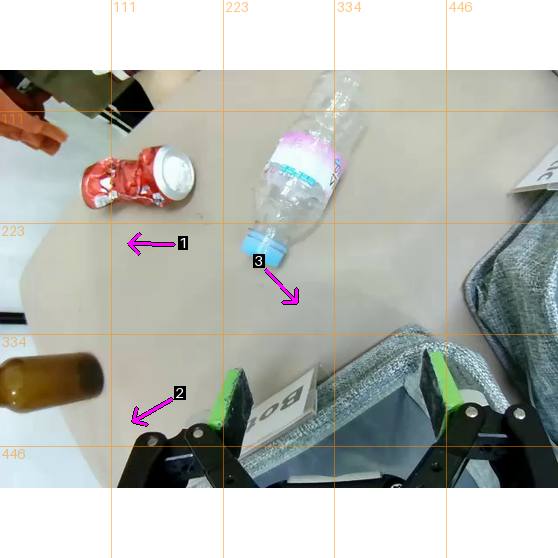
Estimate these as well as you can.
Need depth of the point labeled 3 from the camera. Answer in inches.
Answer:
10.0 in
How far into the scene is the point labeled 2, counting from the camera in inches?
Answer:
9.6 in
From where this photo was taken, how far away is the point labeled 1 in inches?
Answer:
10.5 in
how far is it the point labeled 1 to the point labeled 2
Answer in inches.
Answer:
6.3 in
